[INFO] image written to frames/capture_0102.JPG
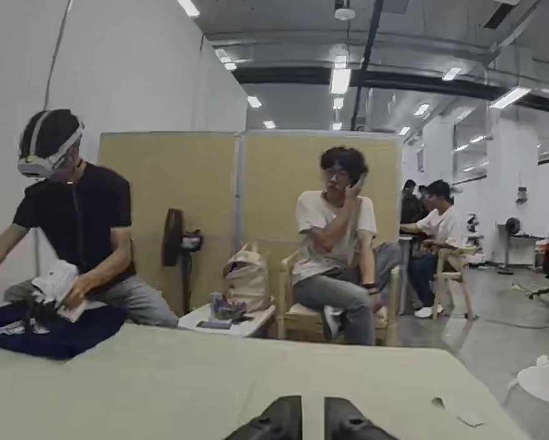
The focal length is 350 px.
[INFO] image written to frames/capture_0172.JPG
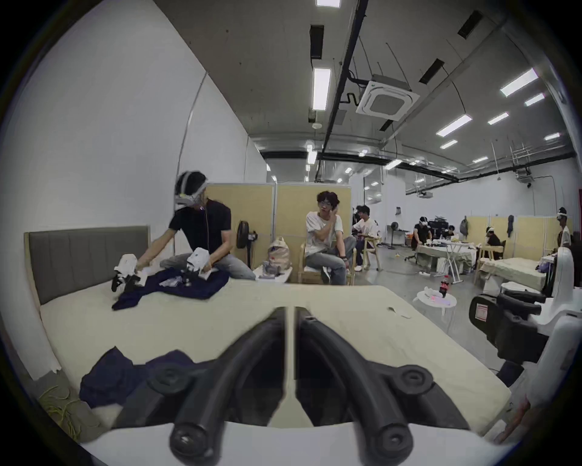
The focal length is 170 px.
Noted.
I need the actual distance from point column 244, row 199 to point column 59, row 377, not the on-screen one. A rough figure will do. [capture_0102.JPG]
1.6 m.
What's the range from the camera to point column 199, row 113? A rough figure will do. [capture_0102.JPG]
4.2 m.
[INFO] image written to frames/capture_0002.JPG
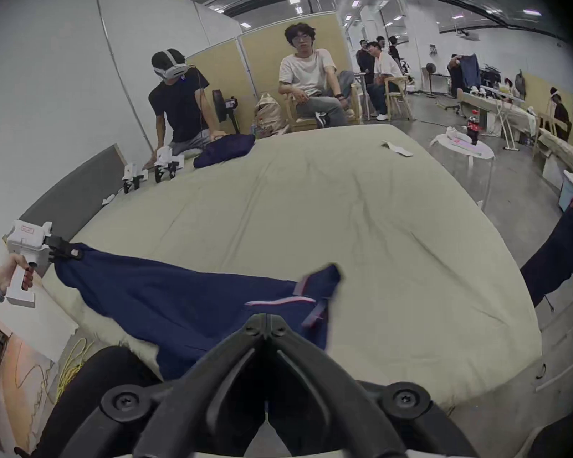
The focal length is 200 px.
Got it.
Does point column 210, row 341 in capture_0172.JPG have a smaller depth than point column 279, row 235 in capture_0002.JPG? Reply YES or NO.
NO.
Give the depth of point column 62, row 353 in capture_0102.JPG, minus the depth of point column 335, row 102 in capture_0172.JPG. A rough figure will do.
-2.3 m.
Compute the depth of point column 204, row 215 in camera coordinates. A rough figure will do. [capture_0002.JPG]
0.6 m.
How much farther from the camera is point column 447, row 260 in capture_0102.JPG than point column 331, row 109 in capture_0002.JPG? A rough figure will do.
1.8 m.
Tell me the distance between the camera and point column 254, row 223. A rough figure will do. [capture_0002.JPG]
0.5 m.
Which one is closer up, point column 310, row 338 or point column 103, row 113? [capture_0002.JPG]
Point column 310, row 338.
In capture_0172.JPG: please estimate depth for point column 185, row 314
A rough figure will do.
0.6 m.
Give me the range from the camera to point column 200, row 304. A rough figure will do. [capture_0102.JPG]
2.2 m.
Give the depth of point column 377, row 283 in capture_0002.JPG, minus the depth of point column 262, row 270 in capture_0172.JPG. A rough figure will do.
-1.7 m.
